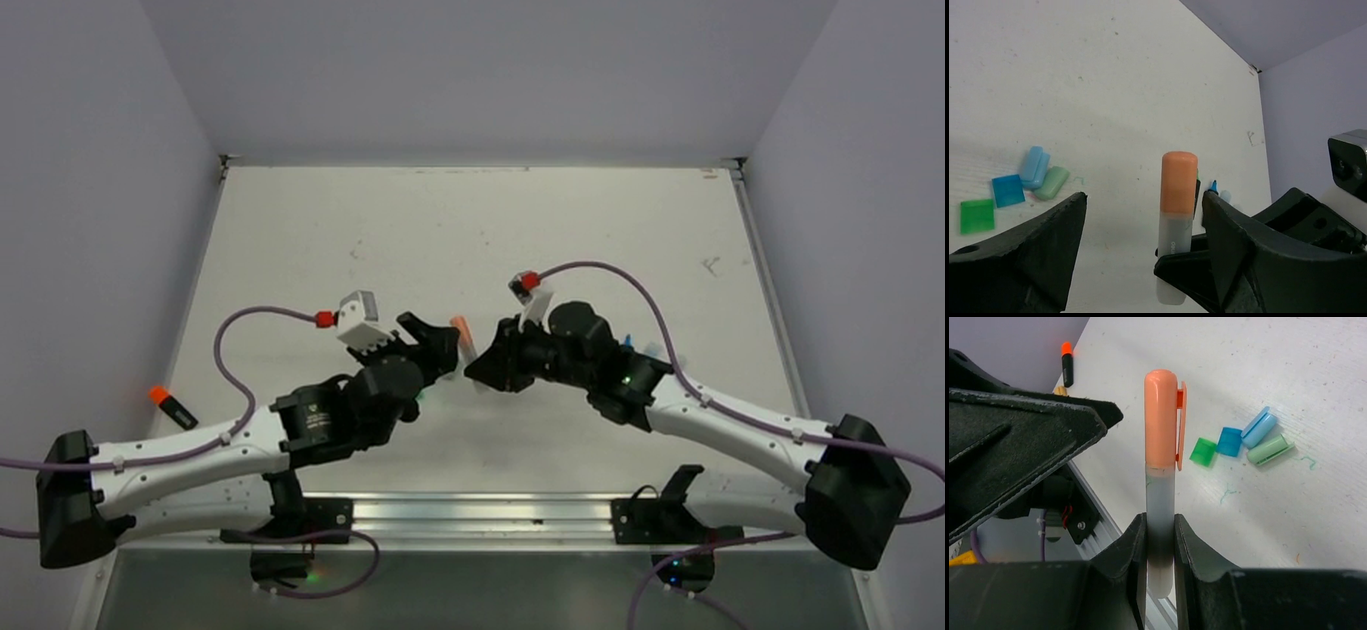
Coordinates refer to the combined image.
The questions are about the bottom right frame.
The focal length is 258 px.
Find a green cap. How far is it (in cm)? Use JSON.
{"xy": [1203, 451], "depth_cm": 31.0}
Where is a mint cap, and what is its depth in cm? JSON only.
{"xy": [1270, 449], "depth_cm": 25.4}
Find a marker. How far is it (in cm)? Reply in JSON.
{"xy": [1159, 506], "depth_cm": 12.0}
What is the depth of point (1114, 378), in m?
0.46
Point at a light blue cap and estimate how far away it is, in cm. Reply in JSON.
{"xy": [1259, 426], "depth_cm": 26.4}
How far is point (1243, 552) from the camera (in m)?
0.27
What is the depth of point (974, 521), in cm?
10.2
